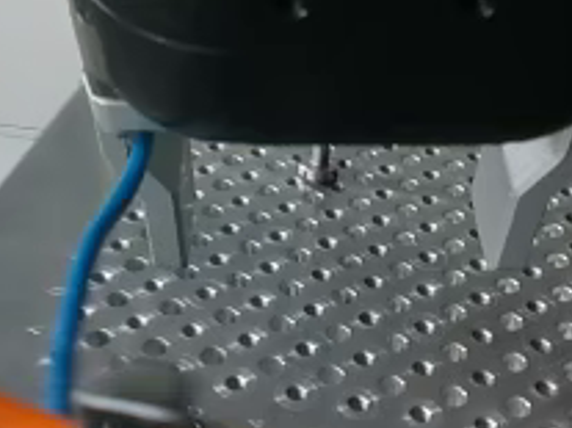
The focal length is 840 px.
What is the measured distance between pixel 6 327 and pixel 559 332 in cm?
19.6

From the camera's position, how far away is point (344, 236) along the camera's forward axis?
0.342 m

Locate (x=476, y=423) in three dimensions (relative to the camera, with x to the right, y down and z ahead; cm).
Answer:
(6.1, 6.7, 27.1)

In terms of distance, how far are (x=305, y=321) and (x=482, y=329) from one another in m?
0.063

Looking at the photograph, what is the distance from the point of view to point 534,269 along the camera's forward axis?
1.089 ft

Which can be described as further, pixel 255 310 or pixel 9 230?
pixel 9 230

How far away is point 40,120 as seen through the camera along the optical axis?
156.7 cm

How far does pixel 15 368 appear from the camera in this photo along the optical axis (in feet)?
0.908

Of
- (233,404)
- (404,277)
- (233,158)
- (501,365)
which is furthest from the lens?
(233,158)

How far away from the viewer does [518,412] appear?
0.275 metres

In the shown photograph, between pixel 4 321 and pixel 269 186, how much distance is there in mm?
128

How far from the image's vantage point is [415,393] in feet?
0.909

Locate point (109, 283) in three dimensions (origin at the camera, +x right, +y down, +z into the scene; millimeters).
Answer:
(-66, 26, 312)

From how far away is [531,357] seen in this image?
29.3 centimetres

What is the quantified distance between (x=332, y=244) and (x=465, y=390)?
0.283ft

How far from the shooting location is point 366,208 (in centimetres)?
36.1

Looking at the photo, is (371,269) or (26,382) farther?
(371,269)

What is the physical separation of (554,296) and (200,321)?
0.133 meters

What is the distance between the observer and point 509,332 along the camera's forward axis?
30.2 cm

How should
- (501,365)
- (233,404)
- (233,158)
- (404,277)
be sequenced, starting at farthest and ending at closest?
(233,158), (404,277), (501,365), (233,404)

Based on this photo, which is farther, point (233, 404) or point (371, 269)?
point (371, 269)

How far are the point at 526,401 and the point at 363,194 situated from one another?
0.399ft

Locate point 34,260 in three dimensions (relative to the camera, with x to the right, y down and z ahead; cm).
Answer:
(-9.6, 1.8, 32.0)
